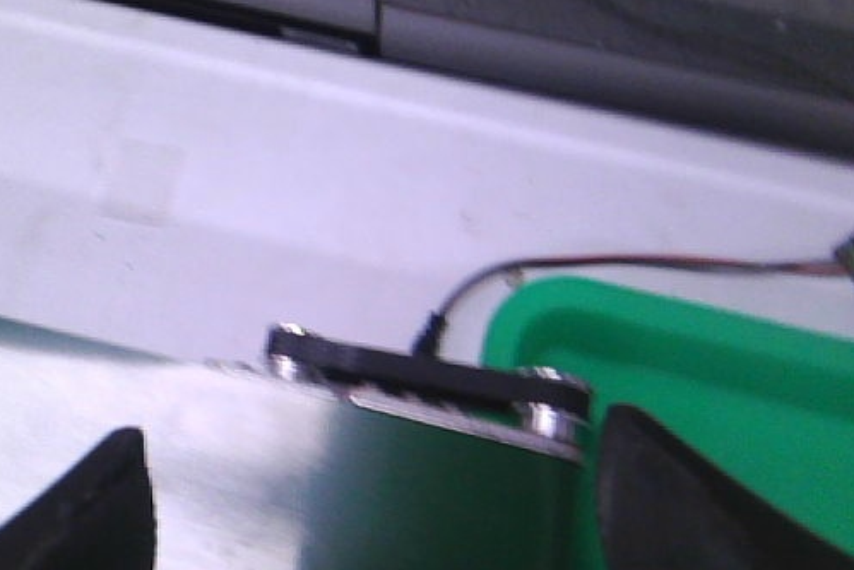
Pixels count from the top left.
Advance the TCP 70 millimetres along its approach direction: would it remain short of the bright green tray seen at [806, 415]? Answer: Yep.
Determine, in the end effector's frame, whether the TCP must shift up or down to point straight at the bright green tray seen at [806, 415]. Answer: In the end effector's frame, the vertical direction toward the bright green tray seen at [806, 415] is down.
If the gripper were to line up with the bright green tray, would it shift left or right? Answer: Aligning the TCP with the bright green tray requires a shift to the right.
